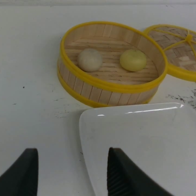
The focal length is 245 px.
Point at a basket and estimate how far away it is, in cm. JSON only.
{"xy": [106, 93], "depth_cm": 45.1}
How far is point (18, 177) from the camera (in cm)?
8.8
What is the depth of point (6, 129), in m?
0.42
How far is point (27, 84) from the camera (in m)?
0.50
